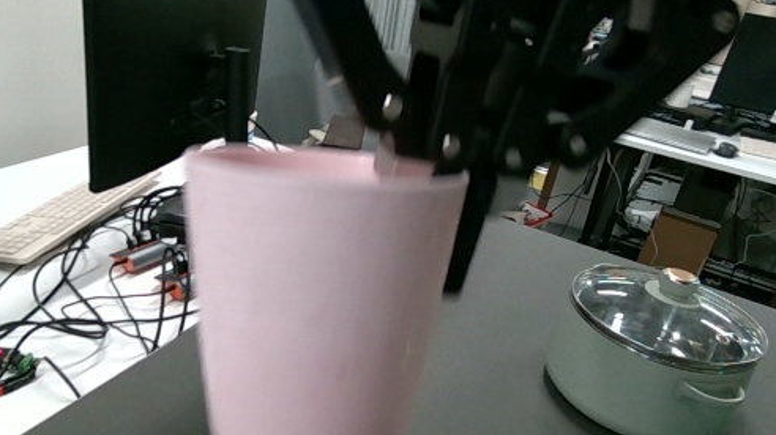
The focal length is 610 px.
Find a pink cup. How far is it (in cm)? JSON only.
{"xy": [320, 254], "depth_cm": 14.4}
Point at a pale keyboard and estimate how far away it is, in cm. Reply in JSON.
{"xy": [46, 227], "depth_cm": 104.3}
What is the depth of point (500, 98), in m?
0.157
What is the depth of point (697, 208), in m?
2.834
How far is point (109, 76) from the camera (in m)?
0.829
